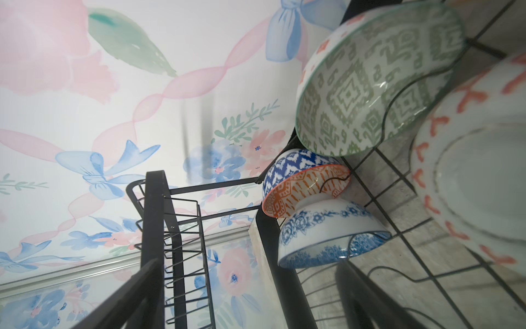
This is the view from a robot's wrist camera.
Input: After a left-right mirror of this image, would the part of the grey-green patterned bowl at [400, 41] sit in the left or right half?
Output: left
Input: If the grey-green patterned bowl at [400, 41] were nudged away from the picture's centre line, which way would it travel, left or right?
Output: right
